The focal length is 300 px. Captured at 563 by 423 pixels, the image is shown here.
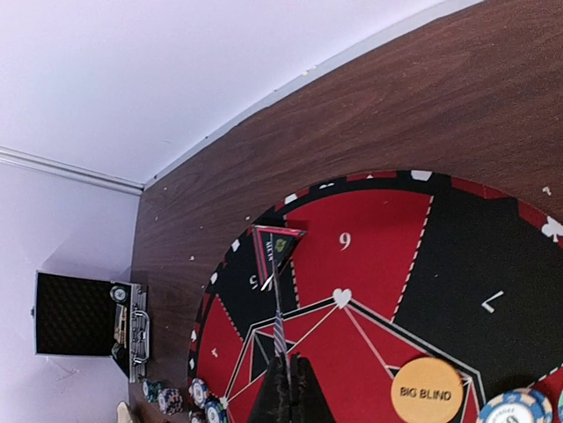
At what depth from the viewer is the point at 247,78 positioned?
34.5 cm

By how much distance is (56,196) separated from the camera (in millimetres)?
609

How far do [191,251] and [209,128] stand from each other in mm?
200

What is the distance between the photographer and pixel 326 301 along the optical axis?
0.739 ft

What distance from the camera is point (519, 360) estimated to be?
115mm

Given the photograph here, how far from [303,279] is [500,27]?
0.261m

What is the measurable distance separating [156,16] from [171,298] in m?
0.400

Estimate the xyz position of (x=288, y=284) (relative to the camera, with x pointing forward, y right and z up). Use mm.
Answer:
(261, 2, -67)

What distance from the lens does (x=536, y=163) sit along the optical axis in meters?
0.132

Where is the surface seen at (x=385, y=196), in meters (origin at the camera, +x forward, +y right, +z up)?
(0.207, 0.072, 0.009)

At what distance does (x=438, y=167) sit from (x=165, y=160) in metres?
0.548

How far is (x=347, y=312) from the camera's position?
0.209 m

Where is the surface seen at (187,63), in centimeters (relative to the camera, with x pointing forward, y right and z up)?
(31.6, -11.7, 17.4)

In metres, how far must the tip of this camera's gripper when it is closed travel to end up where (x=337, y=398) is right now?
0.142

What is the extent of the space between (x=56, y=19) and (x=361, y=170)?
363 mm

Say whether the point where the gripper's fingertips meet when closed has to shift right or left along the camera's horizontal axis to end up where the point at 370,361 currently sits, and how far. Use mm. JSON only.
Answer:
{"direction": "right", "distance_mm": 58}

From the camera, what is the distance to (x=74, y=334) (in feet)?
1.841

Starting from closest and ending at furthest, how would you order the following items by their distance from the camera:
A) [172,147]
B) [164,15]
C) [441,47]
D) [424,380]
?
1. [424,380]
2. [441,47]
3. [164,15]
4. [172,147]

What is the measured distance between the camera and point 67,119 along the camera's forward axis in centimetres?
42.2

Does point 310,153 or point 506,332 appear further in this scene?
point 310,153

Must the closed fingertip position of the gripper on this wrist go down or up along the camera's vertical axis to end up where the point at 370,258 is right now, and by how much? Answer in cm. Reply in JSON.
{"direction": "up", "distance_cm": 1.9}

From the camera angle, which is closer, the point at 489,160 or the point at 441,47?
the point at 489,160

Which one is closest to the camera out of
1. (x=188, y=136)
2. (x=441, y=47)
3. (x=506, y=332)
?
(x=506, y=332)

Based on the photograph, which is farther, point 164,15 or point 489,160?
point 164,15

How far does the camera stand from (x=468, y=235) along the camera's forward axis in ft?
0.515

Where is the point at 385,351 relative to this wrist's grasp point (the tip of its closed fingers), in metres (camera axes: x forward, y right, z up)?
(0.087, 0.066, -0.041)

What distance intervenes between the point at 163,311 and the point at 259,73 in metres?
0.404
